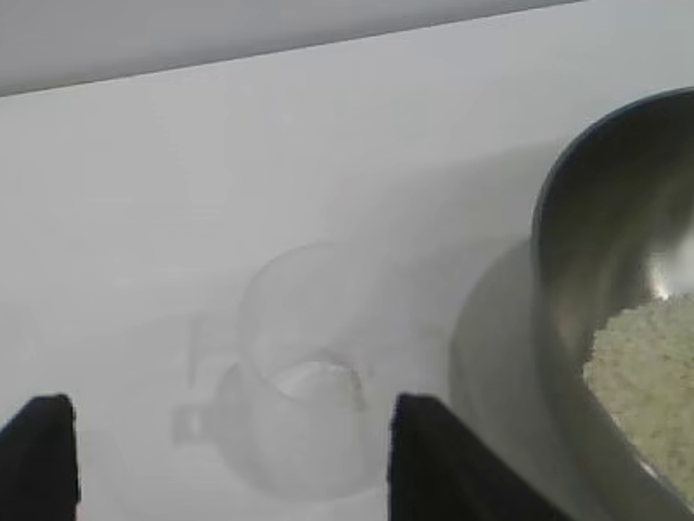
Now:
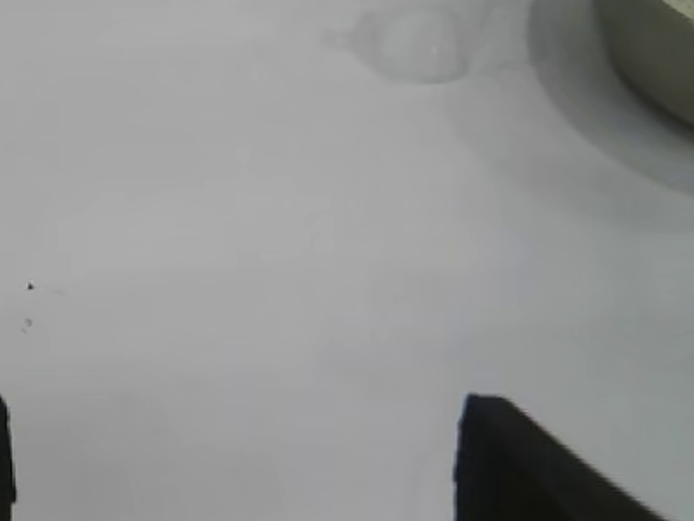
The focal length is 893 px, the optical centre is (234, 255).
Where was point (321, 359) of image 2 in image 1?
out of view
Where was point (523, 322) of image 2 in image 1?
out of view
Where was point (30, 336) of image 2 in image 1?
out of view
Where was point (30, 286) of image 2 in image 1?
out of view
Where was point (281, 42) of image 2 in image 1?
[115, 448]
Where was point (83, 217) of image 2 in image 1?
out of view
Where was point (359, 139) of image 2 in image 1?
out of view
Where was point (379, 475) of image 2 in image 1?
out of view
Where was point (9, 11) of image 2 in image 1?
out of view
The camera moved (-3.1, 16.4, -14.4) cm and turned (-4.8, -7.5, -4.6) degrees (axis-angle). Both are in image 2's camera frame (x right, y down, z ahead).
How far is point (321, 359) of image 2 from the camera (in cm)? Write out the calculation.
Match in image 1: out of view, so can't triangulate
Depth ≈ 38.7 cm
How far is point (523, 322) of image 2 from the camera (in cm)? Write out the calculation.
Match in image 1: out of view, so can't triangulate
Depth ≈ 39.4 cm
